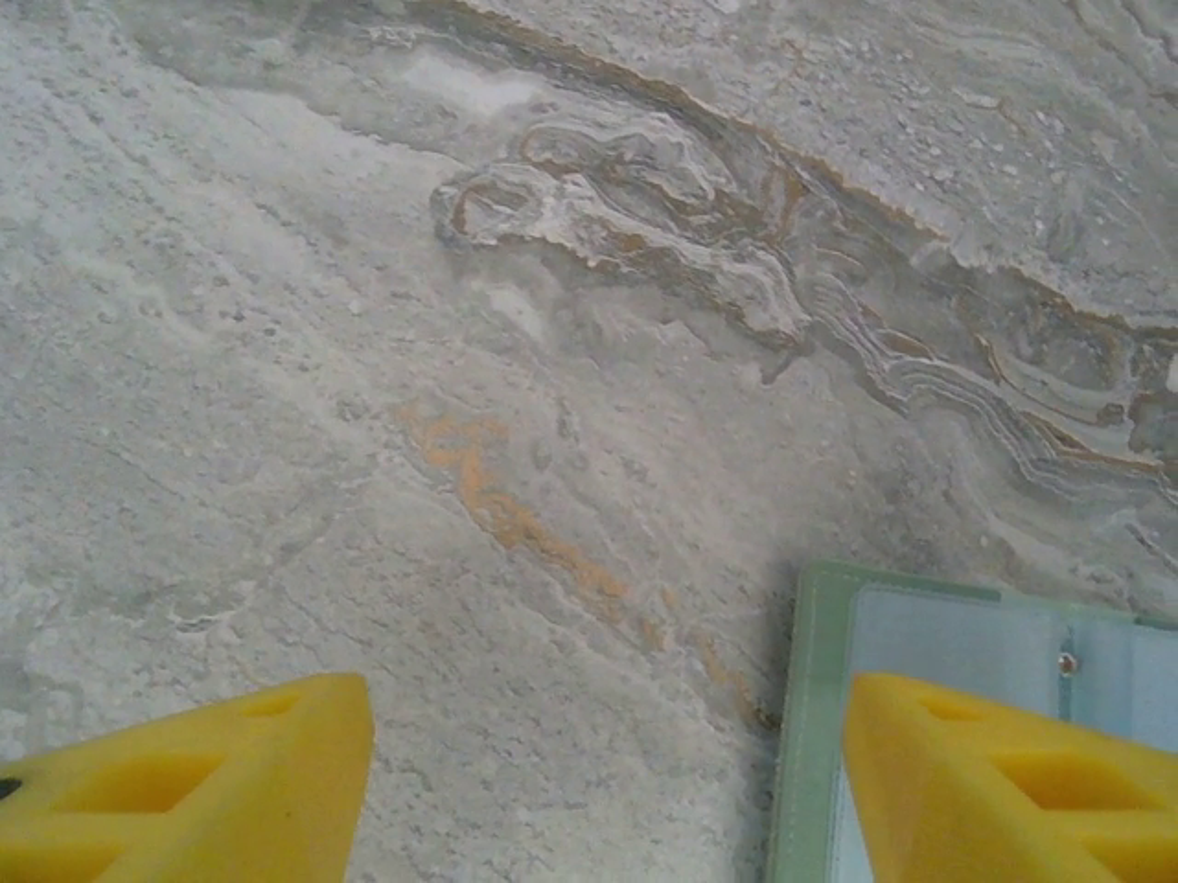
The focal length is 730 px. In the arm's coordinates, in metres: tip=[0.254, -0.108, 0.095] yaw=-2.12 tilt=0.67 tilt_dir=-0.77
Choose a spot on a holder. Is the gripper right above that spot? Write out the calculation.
Holder: at (958, 635)
Where the gripper would land: (549, 659)
Offset right in the picture ≈ 0.106 m
Offset up in the picture ≈ 0.004 m
Picture right, in the arm's axes = (cos(yaw), sin(yaw)) = (cos(-2.12), sin(-2.12)) = (-0.522, -0.853)
Picture up, in the arm's axes = (-sin(yaw), cos(yaw)) = (0.853, -0.522)
Move = offset right × picture right + offset up × picture up = 0.106 × (-0.522, -0.853) + 0.004 × (0.853, -0.522) = (-0.052, -0.093) m
Goal = tip + move = (0.254, -0.108) + (-0.052, -0.093) = (0.202, -0.201) m
Length of the move = √((-0.052)² + (-0.093)²) = 0.107 m
Lined up (within 0.02 m)? 0.107 ≥ 0.02, so no
